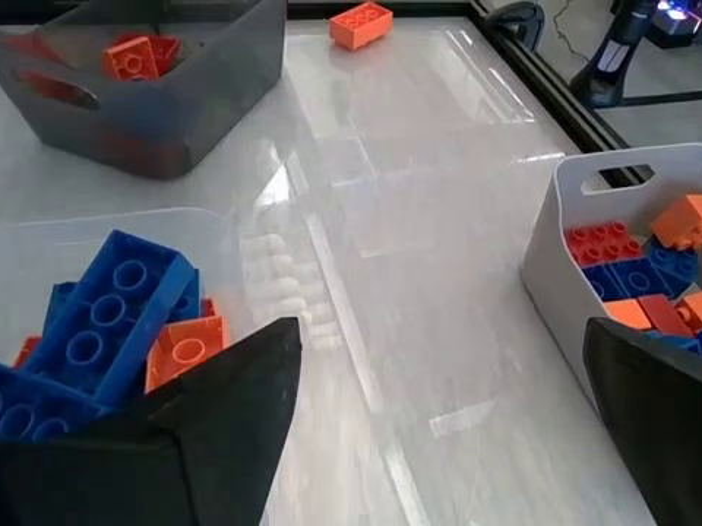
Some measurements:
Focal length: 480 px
Q1. What left-right and up-down translation of the end effector aligns it with the blue block at (89, 355), leaving depth alone (cm)? Just the number. Count right and up as positive.
A1. (-13.1, -4.4)

Q2. In 3D, how far are the fingertips from the red block at (661, 313) (cm)? Just the number.
A2. 21.8

Q3. The orange block at (696, 218) sits on which side of the fingers, left or right?
A3. right

Q4. How much more forward travel do the fingers need to be level with the blue block at (89, 355) (cm)? Just the number.
A4. 6.6

